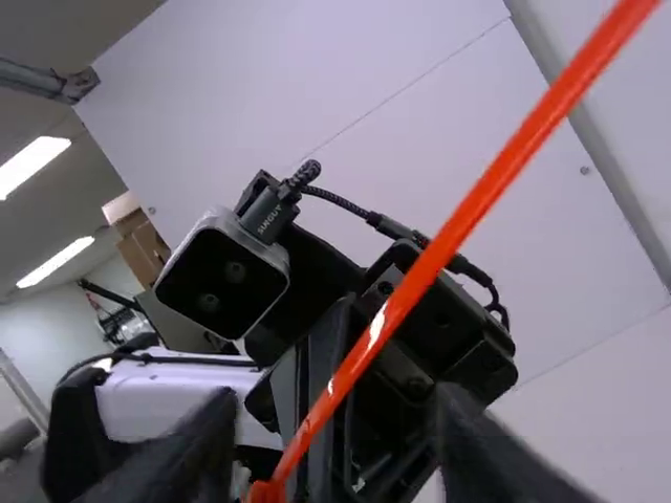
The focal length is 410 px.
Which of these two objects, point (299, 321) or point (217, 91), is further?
point (217, 91)

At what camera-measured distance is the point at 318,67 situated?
2.458 feet

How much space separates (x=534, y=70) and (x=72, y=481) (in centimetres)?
84.6

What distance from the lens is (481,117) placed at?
0.74m

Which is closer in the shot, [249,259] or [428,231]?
[249,259]

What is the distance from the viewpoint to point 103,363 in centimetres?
31.9

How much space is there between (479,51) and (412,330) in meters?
0.72

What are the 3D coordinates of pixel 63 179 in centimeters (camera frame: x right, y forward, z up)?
(-215.6, 321.3, 60.5)

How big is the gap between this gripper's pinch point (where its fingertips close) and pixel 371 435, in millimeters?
64

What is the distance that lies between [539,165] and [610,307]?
30.3 centimetres

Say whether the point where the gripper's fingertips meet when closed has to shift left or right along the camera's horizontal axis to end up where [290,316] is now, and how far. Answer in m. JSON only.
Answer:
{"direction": "left", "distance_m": 0.022}

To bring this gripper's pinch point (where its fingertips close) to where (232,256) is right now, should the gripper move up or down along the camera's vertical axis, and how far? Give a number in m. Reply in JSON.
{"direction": "up", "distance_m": 0.035}

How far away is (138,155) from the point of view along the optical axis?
811 millimetres

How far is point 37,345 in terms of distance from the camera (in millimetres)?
3979

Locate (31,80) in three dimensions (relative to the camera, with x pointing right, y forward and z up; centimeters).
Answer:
(-52.5, 70.2, 30.4)

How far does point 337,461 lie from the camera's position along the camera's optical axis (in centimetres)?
10.9

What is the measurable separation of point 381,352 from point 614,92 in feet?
2.28

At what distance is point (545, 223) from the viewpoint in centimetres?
76.0

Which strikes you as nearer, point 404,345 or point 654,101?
point 404,345

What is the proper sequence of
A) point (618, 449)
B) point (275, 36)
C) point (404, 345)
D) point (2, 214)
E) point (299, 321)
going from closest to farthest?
point (404, 345) < point (299, 321) < point (618, 449) < point (275, 36) < point (2, 214)

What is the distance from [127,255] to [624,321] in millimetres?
2896

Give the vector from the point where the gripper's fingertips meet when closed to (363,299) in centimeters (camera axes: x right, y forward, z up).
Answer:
(1.0, 7.0, 1.8)

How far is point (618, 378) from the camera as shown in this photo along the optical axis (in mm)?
675

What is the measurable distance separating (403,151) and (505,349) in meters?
0.65

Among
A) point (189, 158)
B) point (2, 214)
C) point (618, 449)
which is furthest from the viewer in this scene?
point (2, 214)

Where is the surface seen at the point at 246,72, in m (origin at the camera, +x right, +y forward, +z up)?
(-0.168, 0.763, 0.342)

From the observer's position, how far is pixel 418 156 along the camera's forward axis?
2.495 ft
